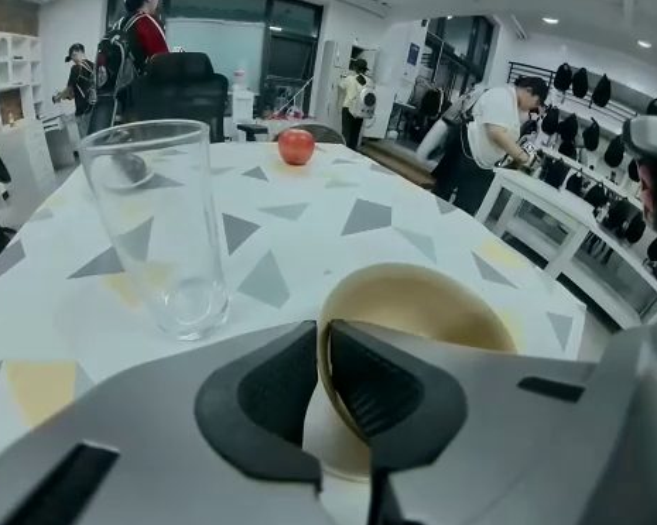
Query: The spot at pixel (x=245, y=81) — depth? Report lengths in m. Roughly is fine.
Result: 2.23 m
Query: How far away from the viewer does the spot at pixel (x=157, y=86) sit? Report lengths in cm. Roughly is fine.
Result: 62 cm
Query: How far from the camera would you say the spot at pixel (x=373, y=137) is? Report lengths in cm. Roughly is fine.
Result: 373 cm
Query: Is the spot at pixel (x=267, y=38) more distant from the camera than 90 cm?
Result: yes
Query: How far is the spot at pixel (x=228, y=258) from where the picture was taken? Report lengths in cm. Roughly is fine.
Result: 20 cm
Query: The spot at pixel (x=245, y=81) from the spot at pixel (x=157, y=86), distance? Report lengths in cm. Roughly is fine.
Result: 241 cm
